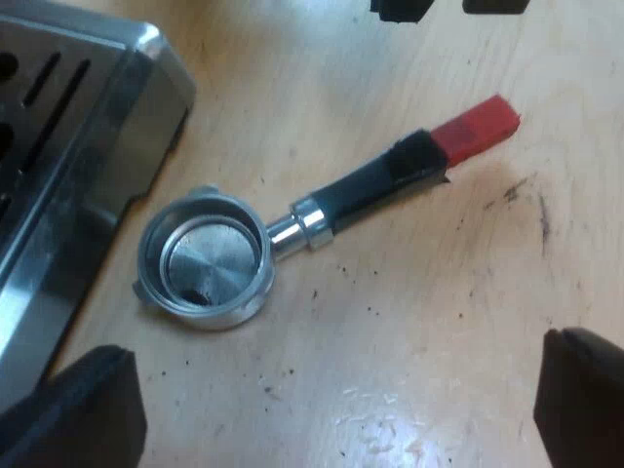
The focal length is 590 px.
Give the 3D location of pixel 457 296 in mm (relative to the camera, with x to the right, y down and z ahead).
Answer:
(70, 24, 299)

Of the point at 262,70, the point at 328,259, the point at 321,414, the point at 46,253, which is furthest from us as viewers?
the point at 262,70

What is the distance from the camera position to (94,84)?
0.277m

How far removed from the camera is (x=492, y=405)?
0.912 ft

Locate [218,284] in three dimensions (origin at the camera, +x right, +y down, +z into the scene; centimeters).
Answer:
(-4.8, 1.7, 28.0)

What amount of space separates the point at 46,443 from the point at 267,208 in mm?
239

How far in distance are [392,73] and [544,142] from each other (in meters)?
0.097

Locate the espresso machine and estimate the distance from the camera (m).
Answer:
(68, 127), 0.268 m

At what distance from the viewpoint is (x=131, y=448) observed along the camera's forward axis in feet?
0.374

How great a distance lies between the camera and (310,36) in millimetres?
366

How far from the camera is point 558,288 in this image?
0.990 ft

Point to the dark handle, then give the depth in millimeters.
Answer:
(375, 180), 296 millimeters

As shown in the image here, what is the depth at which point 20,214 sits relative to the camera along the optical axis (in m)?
0.251

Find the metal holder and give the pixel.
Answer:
(210, 256)

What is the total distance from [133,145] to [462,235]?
17.2 centimetres

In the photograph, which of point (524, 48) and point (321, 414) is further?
point (524, 48)

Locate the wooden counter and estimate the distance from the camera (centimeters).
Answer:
(410,322), 29.3 centimeters

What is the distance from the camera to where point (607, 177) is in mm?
328

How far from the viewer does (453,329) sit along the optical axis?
0.292 m

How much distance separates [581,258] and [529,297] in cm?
3.7

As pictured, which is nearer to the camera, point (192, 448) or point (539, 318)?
point (192, 448)
